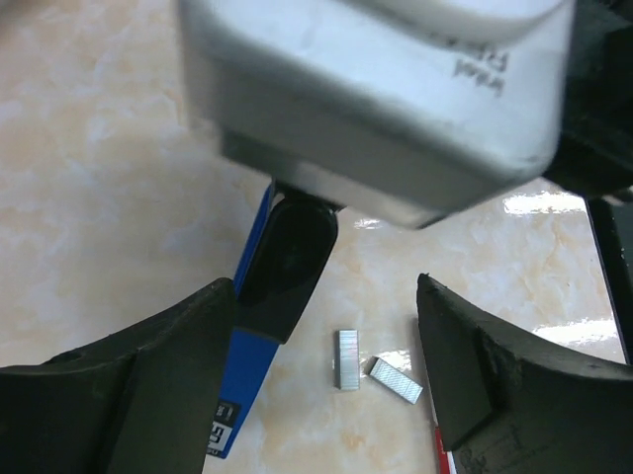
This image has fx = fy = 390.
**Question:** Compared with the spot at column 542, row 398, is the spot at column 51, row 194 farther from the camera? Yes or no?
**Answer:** yes

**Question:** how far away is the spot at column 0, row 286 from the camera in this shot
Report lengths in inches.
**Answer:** 9

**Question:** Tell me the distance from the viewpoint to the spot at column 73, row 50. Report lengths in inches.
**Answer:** 10

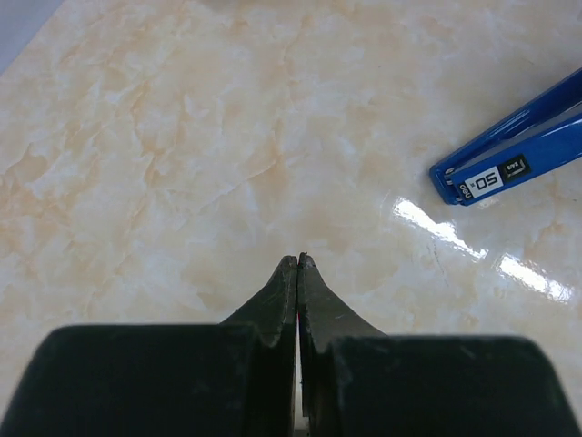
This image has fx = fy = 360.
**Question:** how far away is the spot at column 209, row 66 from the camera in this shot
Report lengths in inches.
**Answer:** 12

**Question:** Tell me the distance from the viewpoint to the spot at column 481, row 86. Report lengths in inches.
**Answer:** 11

